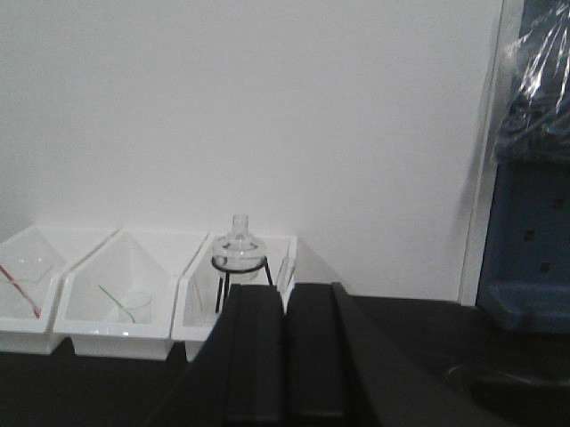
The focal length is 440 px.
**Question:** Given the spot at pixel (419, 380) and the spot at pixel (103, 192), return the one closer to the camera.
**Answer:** The spot at pixel (419, 380) is closer.

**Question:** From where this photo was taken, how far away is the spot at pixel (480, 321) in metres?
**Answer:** Approximately 0.734 metres.

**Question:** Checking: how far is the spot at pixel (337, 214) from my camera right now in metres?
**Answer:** I'd say 0.763 metres.

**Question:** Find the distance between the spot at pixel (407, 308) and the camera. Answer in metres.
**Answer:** It's roughly 0.767 metres from the lens.

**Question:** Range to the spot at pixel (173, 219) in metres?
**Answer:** Around 0.781 metres.

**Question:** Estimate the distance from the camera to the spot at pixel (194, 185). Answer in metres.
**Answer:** Around 0.760 metres.

